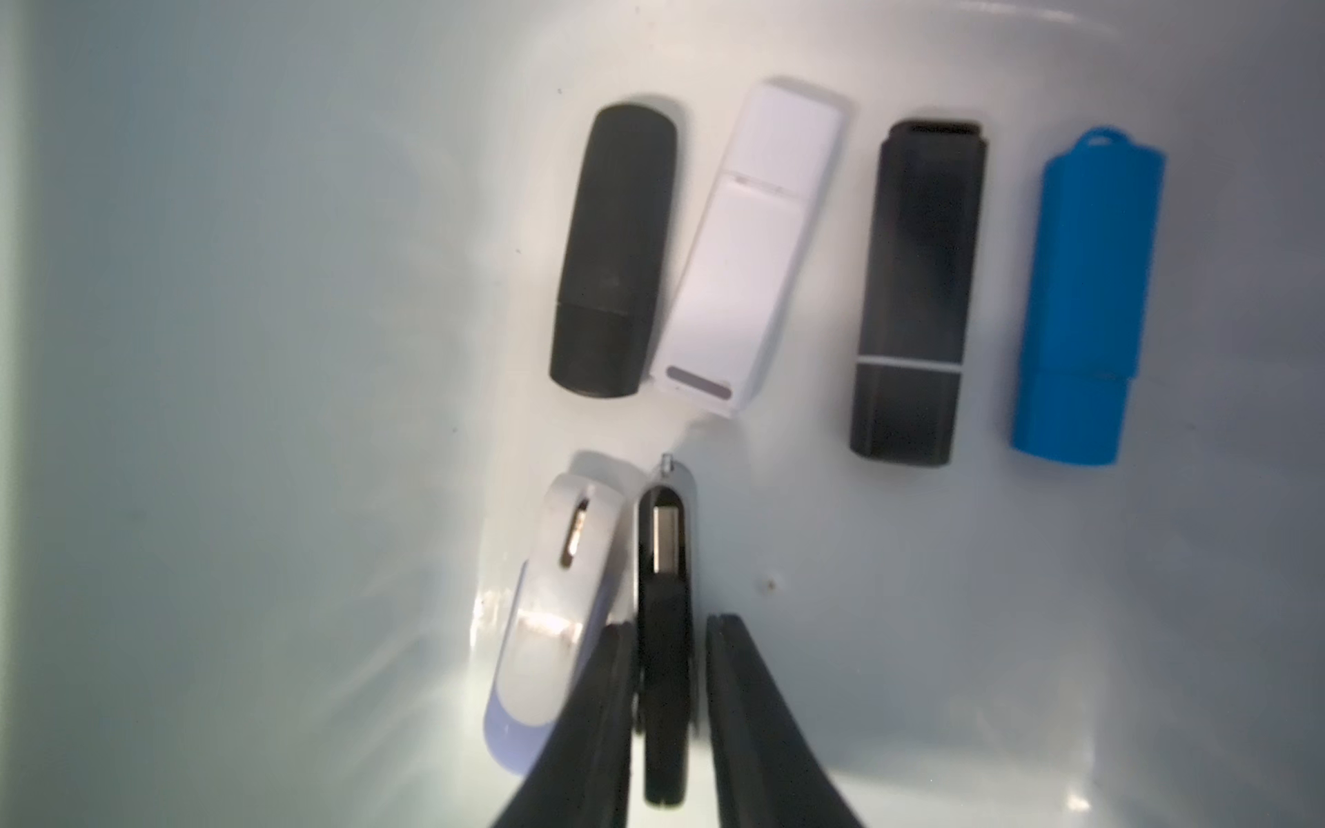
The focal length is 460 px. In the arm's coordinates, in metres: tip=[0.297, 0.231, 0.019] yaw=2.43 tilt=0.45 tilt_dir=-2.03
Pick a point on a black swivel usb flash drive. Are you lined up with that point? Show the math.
Black swivel usb flash drive: pixel (664, 645)
Spot straight below the gripper: (662, 662)
Error right in the image ≈ 0.001 m
Error up in the image ≈ 0.008 m
Image right, in the arm's axes = (cos(yaw), sin(yaw)) = (cos(2.43), sin(2.43)) = (-0.757, 0.653)
Image up, in the arm's axes = (-sin(yaw), cos(yaw)) = (-0.653, -0.757)
Move = error right × image right + error up × image up = 0.001 × (-0.757, 0.653) + 0.008 × (-0.653, -0.757) = (-0.006, -0.005) m
New position = tip + move = (0.297, 0.231) + (-0.006, -0.005) = (0.291, 0.226) m
Length of the move = √((-0.006)² + (-0.005)²) = 0.008 m
Lined up (within 0.02 m)? 0.008 < 0.02, so yes
